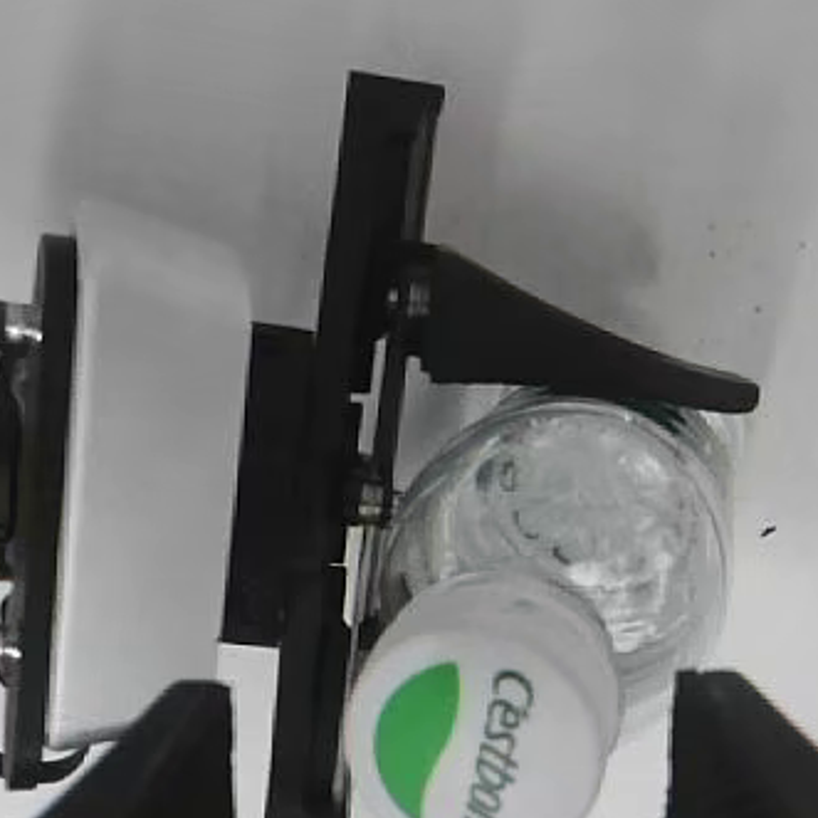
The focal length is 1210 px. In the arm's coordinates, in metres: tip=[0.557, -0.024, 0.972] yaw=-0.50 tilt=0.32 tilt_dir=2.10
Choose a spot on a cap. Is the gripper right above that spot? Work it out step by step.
Cap: at (483, 722)
Where the gripper would land: (494, 694)
Gap right in the picture ≈ -0.001 m
Gap up in the picture ≈ -0.004 m
Picture right, in the arm's axes = (cos(yaw), sin(yaw)) = (cos(-0.50), sin(-0.50)) = (0.878, -0.479)
Picture up, in the arm's axes = (-sin(yaw), cos(yaw)) = (0.479, 0.878)
Move = gap right × picture right + gap up × picture up = -0.001 × (0.878, -0.479) + (-0.004) × (0.479, 0.878) = (-0.003, -0.003) m
Target = tip + move = (0.557, -0.024) + (-0.003, -0.003) = (0.554, -0.027) m
Length of the move = √((-0.003)² + (-0.003)²) = 0.004 m
Lined up (within 0.02 m)? 0.004 < 0.02, so yes
